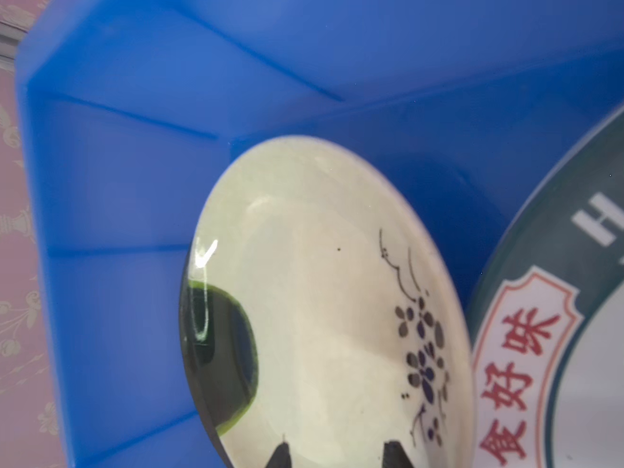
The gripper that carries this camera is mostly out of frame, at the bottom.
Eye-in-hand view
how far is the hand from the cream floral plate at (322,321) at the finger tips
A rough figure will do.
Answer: That's about 2 in.
